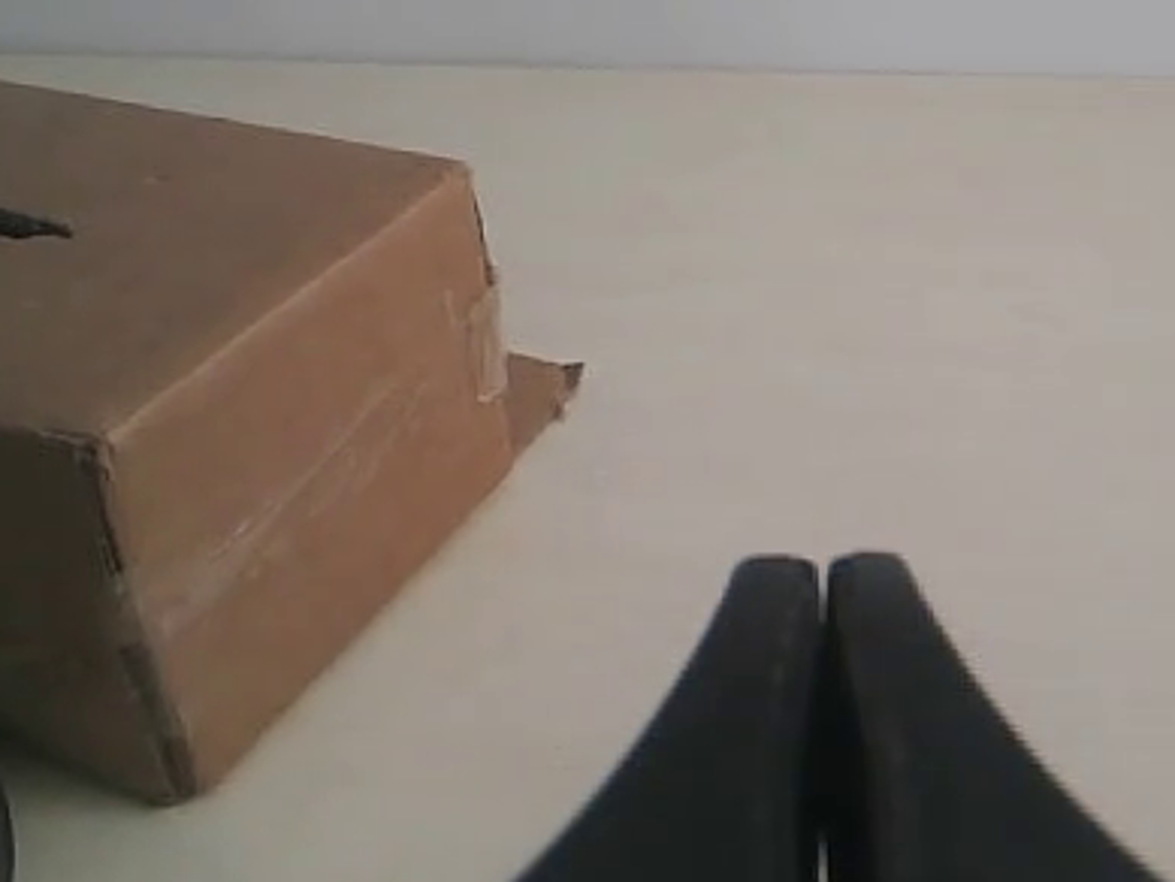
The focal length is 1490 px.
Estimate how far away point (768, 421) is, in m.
0.465
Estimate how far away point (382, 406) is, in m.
0.375
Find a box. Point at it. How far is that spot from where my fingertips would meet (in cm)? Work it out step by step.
Where the fingertips would meet: pixel (827, 670), depth ≈ 12.0 cm
Box: pixel (185, 388), depth ≈ 31.1 cm
Forward = object depth - fingertip depth = 31.1 - 12.0 = 19.1 cm
Right of the fingertips ≈ -13.1 cm
Down from the fingertips ≈ -0.5 cm
Straight-line distance = √(forward² + right² + down²) = √(19.1² + (-13.1)² + (-0.5)²) = 23.2 cm
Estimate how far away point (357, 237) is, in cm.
35.8
